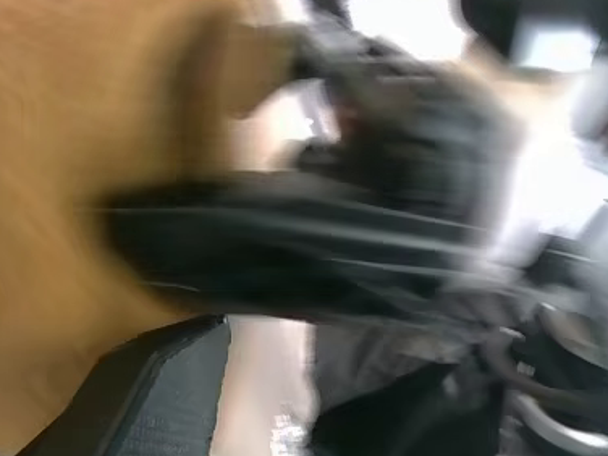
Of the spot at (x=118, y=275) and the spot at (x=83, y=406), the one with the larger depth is the spot at (x=118, y=275).
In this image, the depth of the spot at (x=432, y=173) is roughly 139 mm.
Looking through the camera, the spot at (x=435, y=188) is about 139 mm away.
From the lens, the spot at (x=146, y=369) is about 76 mm away.
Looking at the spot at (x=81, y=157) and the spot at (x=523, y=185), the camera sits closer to the spot at (x=81, y=157).
